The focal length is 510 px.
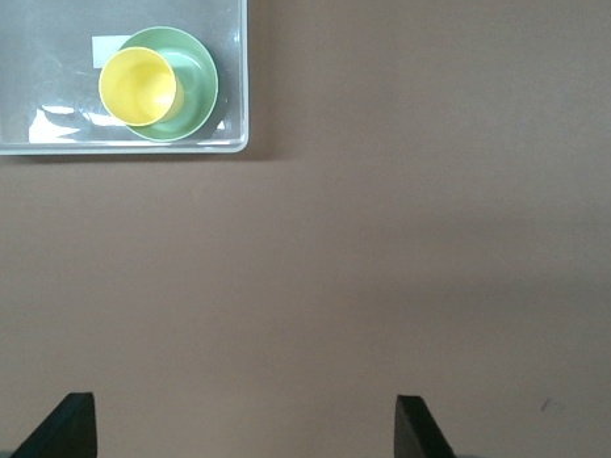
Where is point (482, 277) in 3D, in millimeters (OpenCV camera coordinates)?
(209, 58, 612)

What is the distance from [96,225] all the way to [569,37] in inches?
22.89

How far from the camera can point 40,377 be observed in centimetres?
61.4

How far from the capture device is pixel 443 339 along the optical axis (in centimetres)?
62.1

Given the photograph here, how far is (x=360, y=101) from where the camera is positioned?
1.915ft

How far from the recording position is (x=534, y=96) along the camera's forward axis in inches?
23.17

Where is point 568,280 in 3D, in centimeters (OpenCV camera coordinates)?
(31.0, 6.1, 61.6)

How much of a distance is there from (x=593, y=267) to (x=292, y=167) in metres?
0.373

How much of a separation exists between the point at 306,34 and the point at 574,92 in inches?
12.18

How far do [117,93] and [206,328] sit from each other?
0.288 m

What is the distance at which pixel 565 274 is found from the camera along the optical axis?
2.018 feet

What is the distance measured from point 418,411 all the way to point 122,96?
46.3cm

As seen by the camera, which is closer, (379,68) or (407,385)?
(379,68)

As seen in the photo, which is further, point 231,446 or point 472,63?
point 231,446

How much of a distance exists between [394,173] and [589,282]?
0.874ft

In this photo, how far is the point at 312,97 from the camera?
58.2 cm

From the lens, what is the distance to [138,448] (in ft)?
2.063

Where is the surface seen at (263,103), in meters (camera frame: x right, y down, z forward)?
(-0.049, -0.144, 0.582)

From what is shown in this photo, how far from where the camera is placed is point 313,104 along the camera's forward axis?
0.583m

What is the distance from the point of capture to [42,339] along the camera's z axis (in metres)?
0.608
